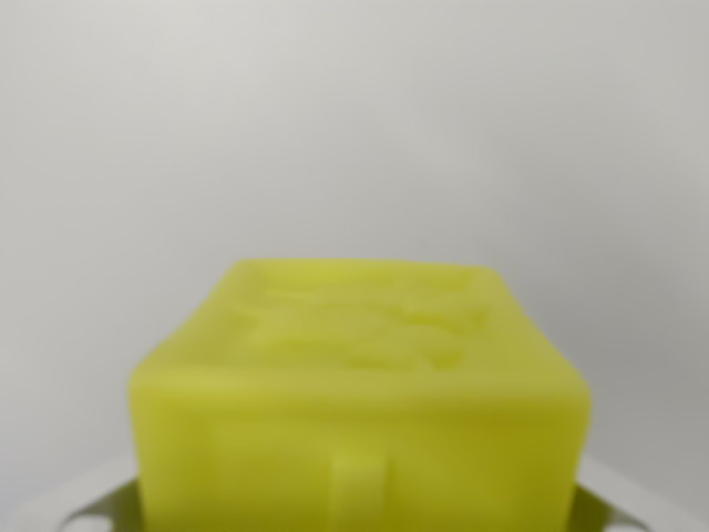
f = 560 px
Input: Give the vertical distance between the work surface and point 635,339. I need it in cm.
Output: 0.0 centimeters
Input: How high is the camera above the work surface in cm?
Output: 35.9 centimeters
